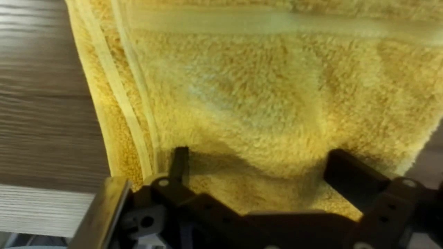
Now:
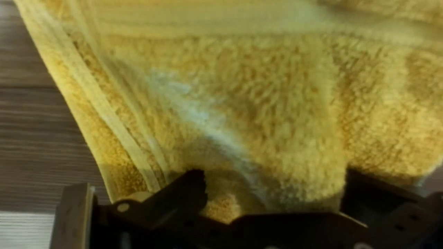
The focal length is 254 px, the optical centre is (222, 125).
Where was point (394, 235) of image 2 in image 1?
on the gripper
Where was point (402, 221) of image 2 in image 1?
on the gripper
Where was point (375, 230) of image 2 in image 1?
on the gripper
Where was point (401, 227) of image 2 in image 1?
on the gripper
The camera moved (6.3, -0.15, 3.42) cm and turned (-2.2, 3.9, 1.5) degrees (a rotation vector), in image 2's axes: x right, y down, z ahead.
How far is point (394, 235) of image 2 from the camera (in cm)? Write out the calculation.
Same point in image 1: it moves with the camera, so can't triangulate
Estimated depth ≈ 7.3 cm
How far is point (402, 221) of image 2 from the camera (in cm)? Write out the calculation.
Same point in image 1: it moves with the camera, so can't triangulate
Estimated depth ≈ 7.9 cm
